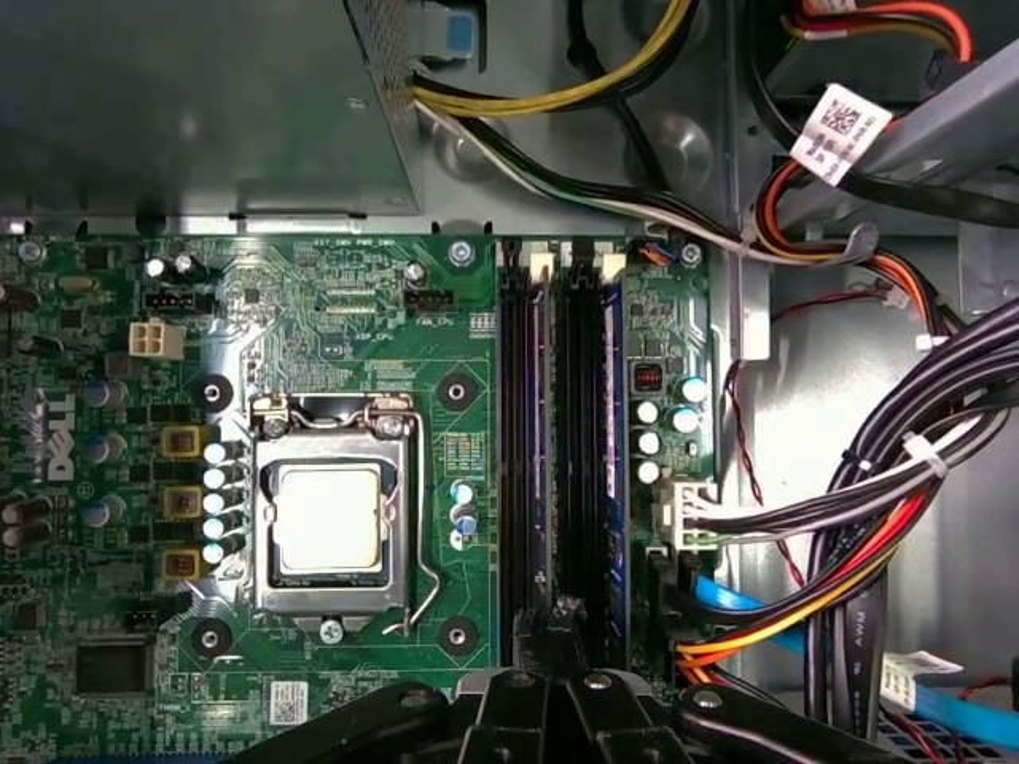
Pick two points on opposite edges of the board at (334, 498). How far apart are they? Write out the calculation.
True span: about 13.5 cm
Edge pixels: (53, 500), (494, 497)
Apparent span = sqrt((494 - 53)^2 + (500 - 497)^2) = 441 px
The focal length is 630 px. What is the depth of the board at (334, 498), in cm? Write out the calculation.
Distance = focal length * true span / apparent span = 630 * 13.5 / 441 = 19.3 cm
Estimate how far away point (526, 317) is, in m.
0.19
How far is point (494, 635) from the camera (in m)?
0.19
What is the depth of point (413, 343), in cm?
19.7
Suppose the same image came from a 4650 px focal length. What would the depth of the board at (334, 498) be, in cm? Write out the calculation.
Distance = focal length * true span / apparent span = 4650 * 13.5 / 441 = 142.3 cm
